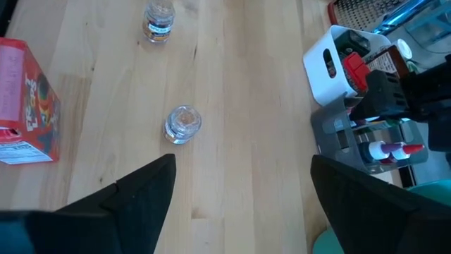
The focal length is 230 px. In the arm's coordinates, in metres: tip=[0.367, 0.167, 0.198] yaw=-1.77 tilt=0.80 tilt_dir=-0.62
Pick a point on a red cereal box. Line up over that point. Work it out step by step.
Red cereal box: at (30, 106)
Going straight down, the gripper lands at: (168, 193)
Offset right in the picture ~ -0.131 m
Offset up in the picture ~ 0.055 m
Picture right, in the arm's axes = (cos(yaw), sin(yaw)) = (cos(-1.77), sin(-1.77)) = (-0.198, -0.980)
Picture up, in the arm's axes = (-sin(yaw), cos(yaw)) = (0.980, -0.198)
Move = offset right * picture right + offset up * picture up = -0.131 * (-0.198, -0.980) + 0.055 * (0.980, -0.198) = (0.080, 0.117) m
New position = tip + move = (0.367, 0.167) + (0.080, 0.117) = (0.447, 0.284) m
Length of the move = sqrt(0.080**2 + 0.117**2) = 0.142 m
Lined up before the move (within 0.02 m)? 0.142 >= 0.02, so no
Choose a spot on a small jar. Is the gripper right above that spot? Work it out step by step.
Small jar: at (160, 11)
Going straight down, the gripper lands at: (168, 193)
Offset right in the picture ~ -0.042 m
Offset up in the picture ~ 0.226 m
Picture right, in the arm's axes = (cos(yaw), sin(yaw)) = (cos(-1.77), sin(-1.77)) = (-0.198, -0.980)
Picture up, in the arm's axes = (-sin(yaw), cos(yaw)) = (0.980, -0.198)
Move = offset right * picture right + offset up * picture up = -0.042 * (-0.198, -0.980) + 0.226 * (0.980, -0.198) = (0.230, -0.004) m
New position = tip + move = (0.367, 0.167) + (0.230, -0.004) = (0.597, 0.163) m
Length of the move = sqrt(0.230**2 + (-0.004)**2) = 0.230 m
Lined up (within 0.02 m)? 0.230 >= 0.02, so no
